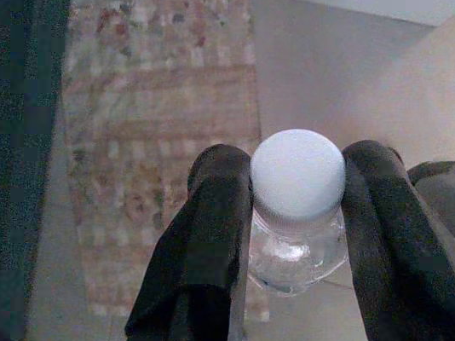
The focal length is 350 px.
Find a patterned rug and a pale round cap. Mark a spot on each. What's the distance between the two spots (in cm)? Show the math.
Patterned rug: at (158, 130), depth ≈ 66.4 cm
Pale round cap: at (298, 176), depth ≈ 9.1 cm
Gap across the image ≈ 23.0 cm
Depth gap = 66.4 - 9.1 = 57.3 cm
Total distance = √(gap across the image² + depth gap²) = √(23.0² + 57.3²) = 61.7 cm
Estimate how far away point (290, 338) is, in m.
0.695
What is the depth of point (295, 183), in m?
0.090
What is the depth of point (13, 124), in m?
0.612
